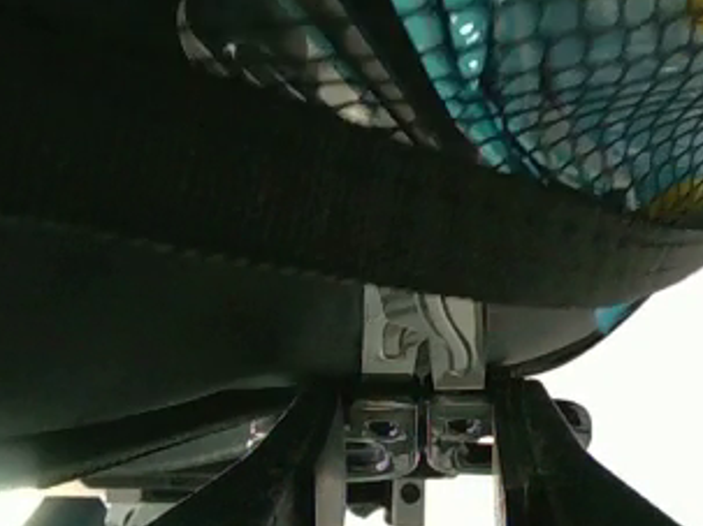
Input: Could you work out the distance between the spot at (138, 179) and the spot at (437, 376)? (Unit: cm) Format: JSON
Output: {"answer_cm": 8.0}
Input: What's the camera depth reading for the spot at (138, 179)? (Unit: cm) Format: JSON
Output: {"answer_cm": 7.4}
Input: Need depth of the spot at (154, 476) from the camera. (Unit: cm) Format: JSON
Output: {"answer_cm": 24.4}
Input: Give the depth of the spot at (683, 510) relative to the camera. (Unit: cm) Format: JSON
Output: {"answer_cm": 66.2}
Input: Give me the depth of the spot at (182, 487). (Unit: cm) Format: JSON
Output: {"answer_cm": 25.1}
